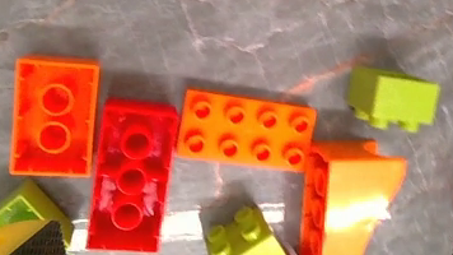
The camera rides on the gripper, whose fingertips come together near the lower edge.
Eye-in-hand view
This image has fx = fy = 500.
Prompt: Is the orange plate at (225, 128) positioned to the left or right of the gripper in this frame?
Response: left

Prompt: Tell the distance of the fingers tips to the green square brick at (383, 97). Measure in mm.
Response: 146mm

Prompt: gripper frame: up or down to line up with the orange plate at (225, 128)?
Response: down

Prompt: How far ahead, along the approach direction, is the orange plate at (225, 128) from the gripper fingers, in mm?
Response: 128mm

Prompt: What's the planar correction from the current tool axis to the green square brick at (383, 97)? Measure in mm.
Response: right 56mm / down 42mm

